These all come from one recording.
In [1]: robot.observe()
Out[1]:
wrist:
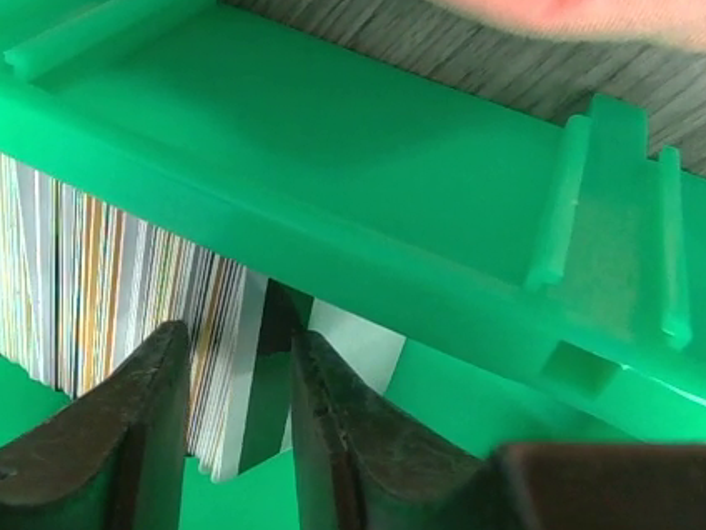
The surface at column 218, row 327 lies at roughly 0.134 m from the camera.
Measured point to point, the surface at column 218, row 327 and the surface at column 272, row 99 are 0.044 m apart.
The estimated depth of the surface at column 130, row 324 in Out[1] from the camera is 0.140 m.
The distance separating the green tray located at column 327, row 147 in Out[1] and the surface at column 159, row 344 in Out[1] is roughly 0.046 m.
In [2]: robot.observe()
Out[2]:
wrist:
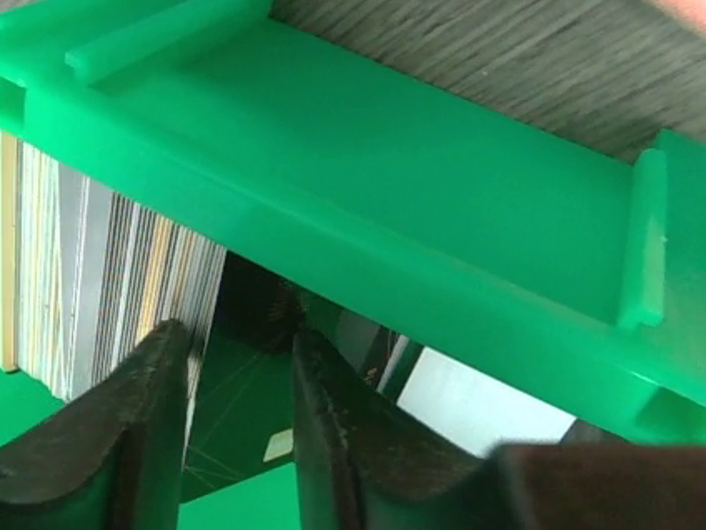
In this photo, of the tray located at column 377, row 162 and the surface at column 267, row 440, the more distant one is the surface at column 267, row 440.
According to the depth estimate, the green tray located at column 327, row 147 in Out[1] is 0.110 m from the camera.
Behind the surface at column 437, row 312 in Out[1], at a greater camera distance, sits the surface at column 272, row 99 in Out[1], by 0.036 m.
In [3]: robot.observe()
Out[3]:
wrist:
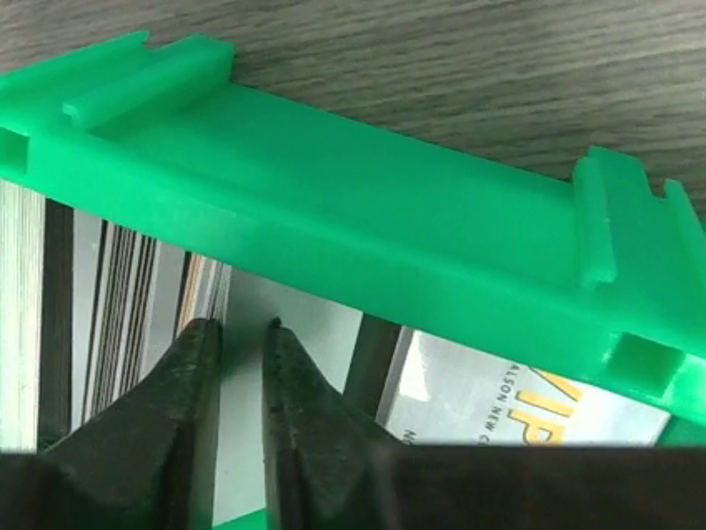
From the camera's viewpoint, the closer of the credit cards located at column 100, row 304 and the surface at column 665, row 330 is the surface at column 665, row 330.
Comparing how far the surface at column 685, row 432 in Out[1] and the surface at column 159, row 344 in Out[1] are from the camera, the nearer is the surface at column 685, row 432 in Out[1].
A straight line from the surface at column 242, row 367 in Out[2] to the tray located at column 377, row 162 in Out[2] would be 0.055 m long.
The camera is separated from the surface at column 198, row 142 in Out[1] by 0.098 m.
